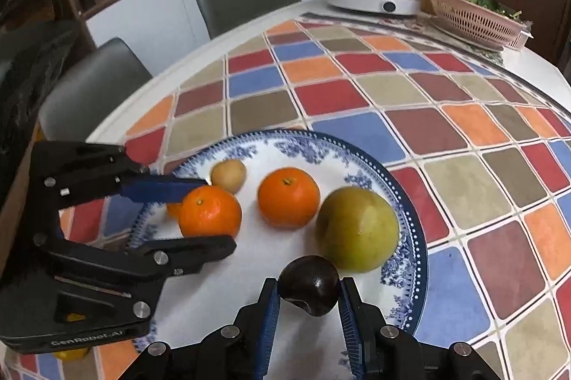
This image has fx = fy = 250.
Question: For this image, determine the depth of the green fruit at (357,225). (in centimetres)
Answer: 12.0

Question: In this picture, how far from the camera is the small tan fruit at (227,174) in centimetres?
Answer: 17.1

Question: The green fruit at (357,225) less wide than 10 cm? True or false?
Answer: true

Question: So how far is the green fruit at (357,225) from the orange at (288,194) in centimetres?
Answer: 4.9

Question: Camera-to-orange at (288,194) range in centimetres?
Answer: 14.8

